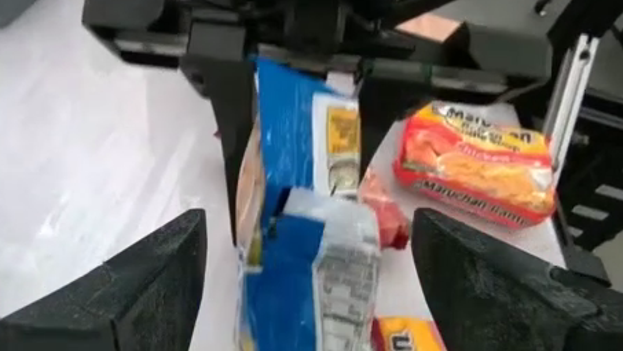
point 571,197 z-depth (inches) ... 24.1
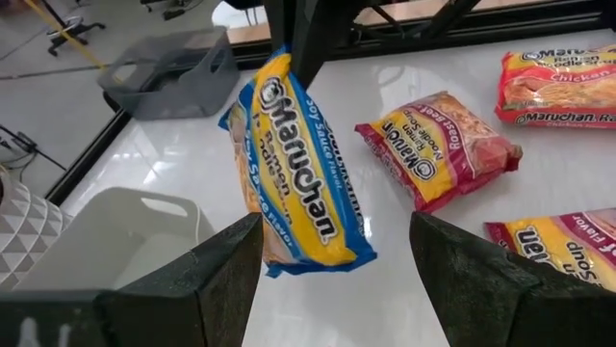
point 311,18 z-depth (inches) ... 6.6
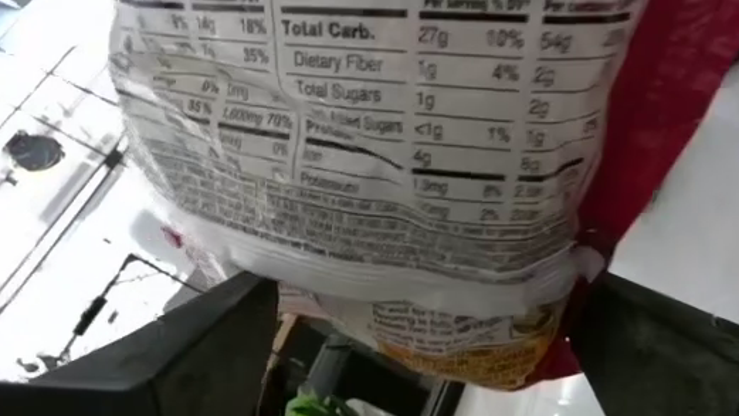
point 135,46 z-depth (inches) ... 3.1
